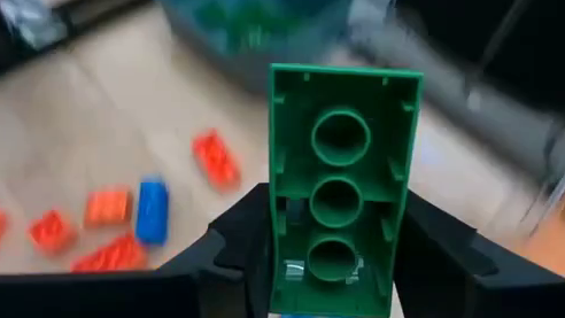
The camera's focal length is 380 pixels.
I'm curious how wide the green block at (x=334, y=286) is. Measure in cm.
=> 3.2 centimeters.
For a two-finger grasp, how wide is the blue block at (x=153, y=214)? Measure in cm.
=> 2.9 centimeters.
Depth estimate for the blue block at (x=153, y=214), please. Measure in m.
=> 0.373 meters.
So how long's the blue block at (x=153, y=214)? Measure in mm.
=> 68 millimeters.
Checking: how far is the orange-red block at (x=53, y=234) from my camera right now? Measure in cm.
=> 36.3 centimeters.
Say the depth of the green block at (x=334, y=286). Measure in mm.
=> 102 millimeters.
